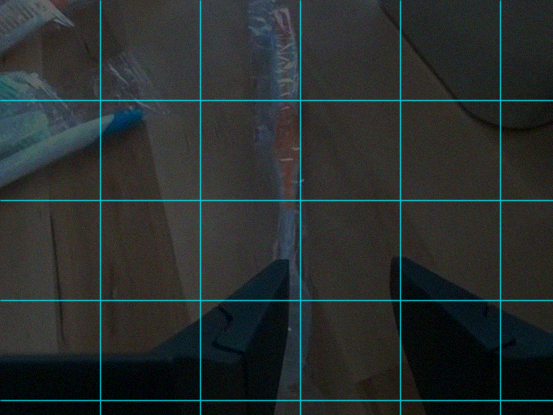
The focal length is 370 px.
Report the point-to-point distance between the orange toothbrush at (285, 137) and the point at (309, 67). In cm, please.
4.6 centimetres

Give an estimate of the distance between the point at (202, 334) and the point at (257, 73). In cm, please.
15.0 centimetres

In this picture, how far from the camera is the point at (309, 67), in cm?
18.4 centimetres

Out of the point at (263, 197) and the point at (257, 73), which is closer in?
The point at (263, 197)

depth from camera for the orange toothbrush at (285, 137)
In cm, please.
16.3 centimetres

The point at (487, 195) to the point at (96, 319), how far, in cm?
15.1 centimetres

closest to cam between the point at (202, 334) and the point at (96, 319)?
The point at (202, 334)

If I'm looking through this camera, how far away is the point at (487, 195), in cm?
14.0 centimetres

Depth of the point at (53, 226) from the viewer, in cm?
15.4 centimetres

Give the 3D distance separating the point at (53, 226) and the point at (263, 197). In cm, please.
8.3 centimetres

